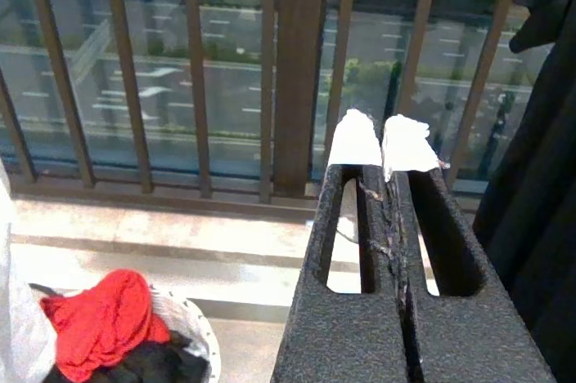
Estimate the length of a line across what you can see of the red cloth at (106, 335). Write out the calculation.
Physical span ≈ 12.7 cm
Endpoints: (85, 291), (119, 362)
Span in the image = √((119 - 85)² + (362 - 291)²) = 79 px
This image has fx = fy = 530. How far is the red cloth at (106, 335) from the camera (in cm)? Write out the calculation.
Distance from the camera = focal length · physical span / span in the image = 530 · 12.7 / 79 = 85.2 cm
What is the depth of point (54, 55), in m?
0.969
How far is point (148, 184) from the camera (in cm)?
113.8
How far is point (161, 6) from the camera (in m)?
0.896
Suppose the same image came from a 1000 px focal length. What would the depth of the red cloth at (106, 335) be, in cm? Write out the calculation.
Distance from the camera = focal length · physical span / span in the image = 1000 · 12.7 / 79 = 160.8 cm
